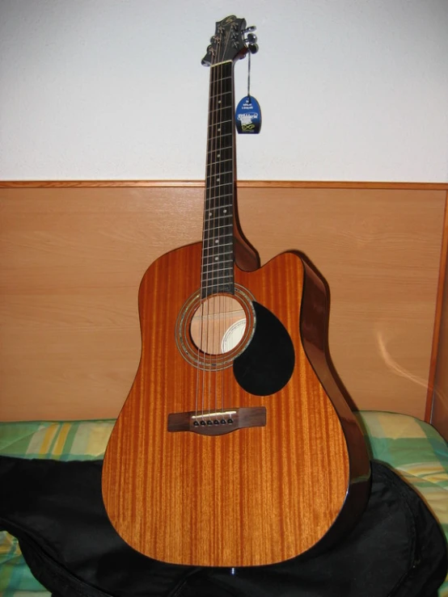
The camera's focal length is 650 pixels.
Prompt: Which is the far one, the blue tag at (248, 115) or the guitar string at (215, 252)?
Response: the blue tag

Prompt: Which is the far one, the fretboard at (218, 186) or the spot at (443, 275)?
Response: the spot at (443, 275)

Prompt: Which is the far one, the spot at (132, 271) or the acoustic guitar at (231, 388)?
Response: the spot at (132, 271)

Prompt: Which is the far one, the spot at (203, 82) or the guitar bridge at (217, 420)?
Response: the spot at (203, 82)

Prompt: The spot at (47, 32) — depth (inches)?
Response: 57.5 in

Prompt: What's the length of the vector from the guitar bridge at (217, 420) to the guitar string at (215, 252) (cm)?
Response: 31.2 cm

